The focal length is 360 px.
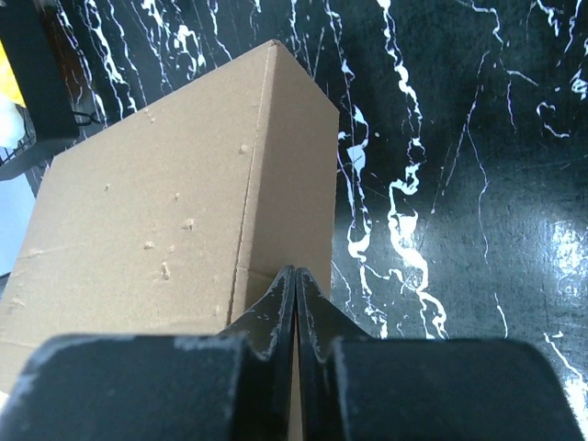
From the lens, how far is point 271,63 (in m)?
0.16

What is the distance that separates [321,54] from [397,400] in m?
0.26

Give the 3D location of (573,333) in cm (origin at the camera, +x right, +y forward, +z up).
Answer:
(17.5, 22.6, -6.9)

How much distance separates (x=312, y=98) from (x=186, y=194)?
78 millimetres

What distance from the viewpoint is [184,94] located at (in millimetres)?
199

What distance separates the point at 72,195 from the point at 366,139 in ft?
0.70

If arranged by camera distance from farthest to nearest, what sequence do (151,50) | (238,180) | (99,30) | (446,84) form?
(99,30)
(151,50)
(446,84)
(238,180)

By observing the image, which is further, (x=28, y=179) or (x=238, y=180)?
(x=28, y=179)

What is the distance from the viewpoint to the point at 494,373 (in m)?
0.03

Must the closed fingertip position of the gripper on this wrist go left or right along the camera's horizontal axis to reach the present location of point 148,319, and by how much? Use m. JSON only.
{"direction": "left", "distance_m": 0.064}

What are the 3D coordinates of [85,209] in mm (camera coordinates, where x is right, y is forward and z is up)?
(-138, 233, 10)

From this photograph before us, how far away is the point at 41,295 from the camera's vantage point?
235 mm

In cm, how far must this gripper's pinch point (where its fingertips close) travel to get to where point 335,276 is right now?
17.7

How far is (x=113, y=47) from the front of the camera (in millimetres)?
386

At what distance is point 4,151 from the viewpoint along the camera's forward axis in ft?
2.02

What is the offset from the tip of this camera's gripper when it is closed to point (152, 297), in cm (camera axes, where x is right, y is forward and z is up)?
(-6.4, 1.1, -1.3)

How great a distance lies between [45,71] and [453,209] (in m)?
0.47

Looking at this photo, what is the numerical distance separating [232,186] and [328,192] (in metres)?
0.05

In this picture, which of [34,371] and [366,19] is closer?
[34,371]

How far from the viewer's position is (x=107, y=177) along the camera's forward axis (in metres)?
0.23

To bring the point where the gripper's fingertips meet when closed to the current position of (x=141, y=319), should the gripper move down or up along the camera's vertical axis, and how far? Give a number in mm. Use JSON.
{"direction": "down", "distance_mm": 23}

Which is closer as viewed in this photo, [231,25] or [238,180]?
[238,180]

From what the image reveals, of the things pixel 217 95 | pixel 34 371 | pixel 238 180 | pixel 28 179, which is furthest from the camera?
pixel 28 179

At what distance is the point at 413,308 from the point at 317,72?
196 millimetres

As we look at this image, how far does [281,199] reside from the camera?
15.4 centimetres

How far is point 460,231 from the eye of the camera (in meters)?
0.24

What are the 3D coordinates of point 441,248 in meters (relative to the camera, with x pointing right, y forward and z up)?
(0.102, 0.256, -0.017)
